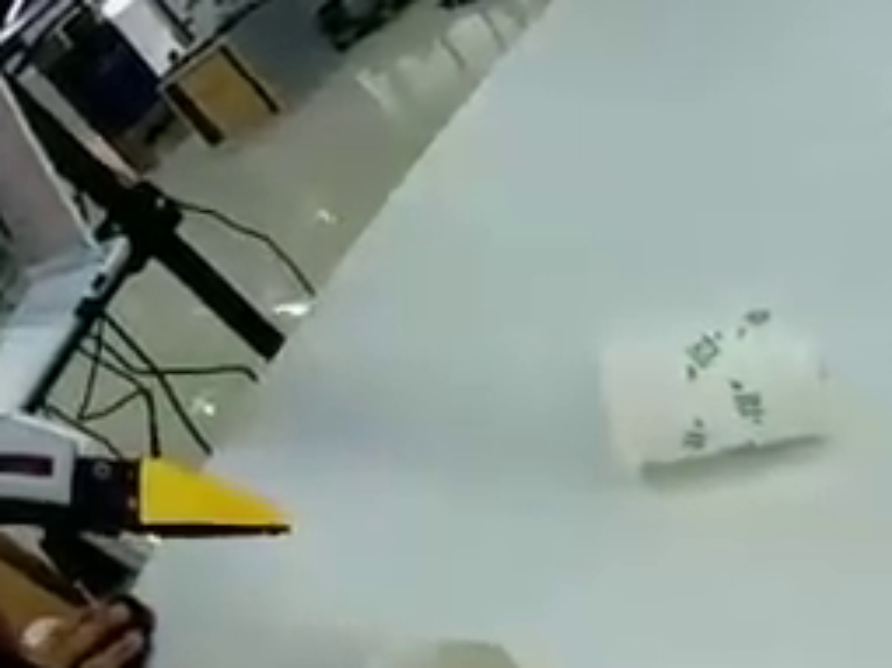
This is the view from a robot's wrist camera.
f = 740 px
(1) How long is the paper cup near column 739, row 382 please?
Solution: 3.5 in
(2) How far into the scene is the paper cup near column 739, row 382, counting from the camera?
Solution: 10.7 in
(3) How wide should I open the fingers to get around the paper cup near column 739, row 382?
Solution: 2.1 in
